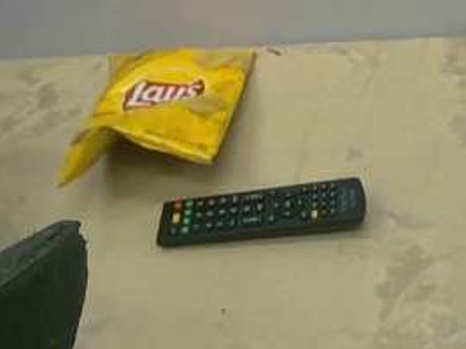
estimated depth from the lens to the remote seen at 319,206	23 inches
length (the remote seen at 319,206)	7 inches
